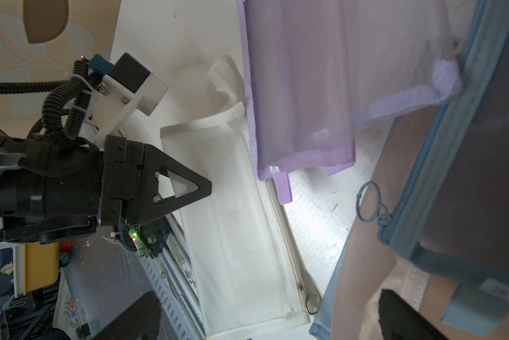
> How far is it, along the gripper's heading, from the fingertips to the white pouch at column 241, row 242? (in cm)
The white pouch at column 241, row 242: 11.7 cm.
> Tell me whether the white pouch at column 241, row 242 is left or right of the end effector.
From what I can see, left.
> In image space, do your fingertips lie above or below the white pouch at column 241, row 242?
The fingertips appear below the white pouch at column 241, row 242 in the image.
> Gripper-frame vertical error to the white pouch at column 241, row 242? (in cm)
Move 7.0 cm down.
